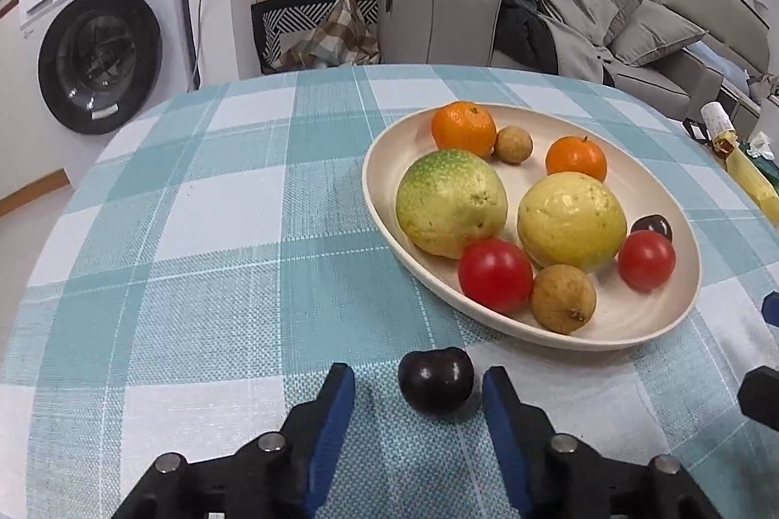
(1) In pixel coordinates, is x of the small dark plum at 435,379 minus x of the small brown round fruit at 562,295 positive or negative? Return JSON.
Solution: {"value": "negative"}
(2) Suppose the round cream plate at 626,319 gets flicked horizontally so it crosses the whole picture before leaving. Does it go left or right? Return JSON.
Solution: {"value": "left"}
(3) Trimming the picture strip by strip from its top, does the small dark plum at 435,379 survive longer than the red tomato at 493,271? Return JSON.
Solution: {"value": "yes"}
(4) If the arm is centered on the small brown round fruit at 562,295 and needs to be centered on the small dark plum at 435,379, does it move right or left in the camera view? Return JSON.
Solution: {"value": "left"}
